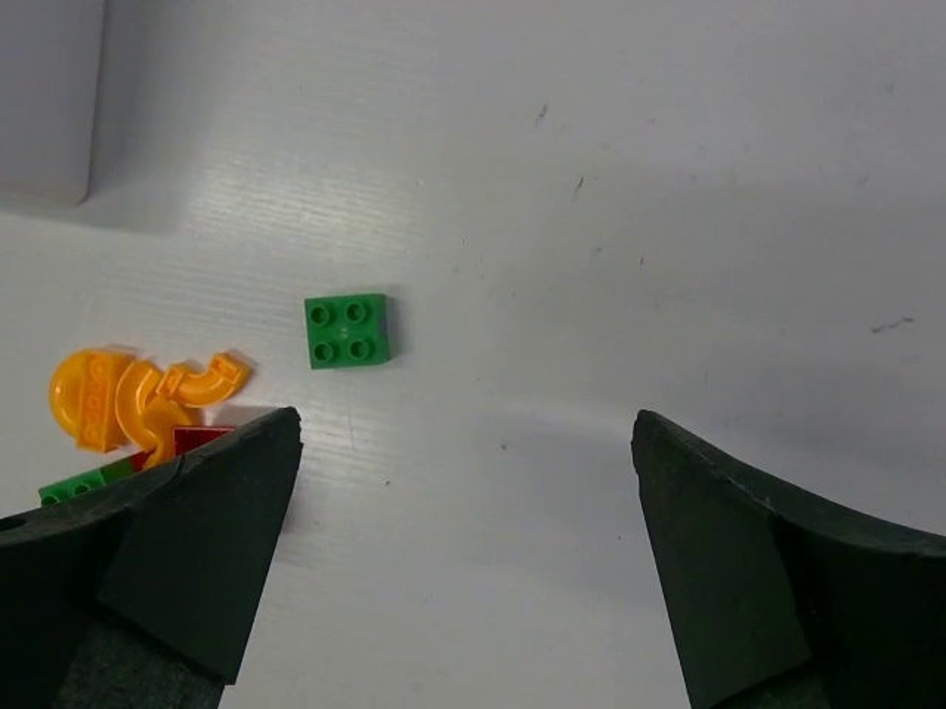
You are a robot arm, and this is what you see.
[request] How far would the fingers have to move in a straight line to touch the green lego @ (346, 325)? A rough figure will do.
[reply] approx. 13 centimeters
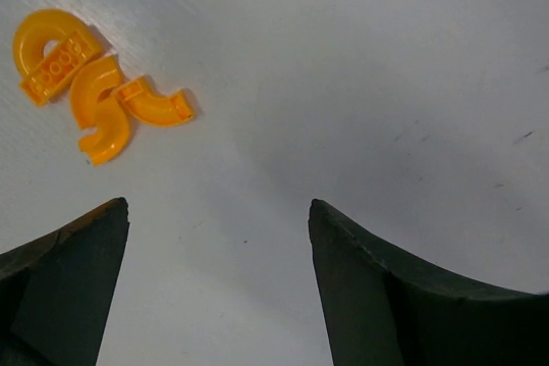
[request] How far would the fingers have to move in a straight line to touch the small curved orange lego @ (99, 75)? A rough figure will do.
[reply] approx. 11 centimeters
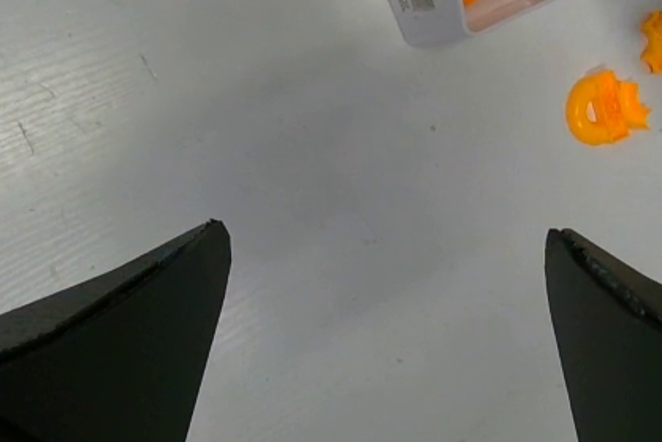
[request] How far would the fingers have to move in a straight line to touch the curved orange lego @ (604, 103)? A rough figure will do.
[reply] approx. 31 centimeters
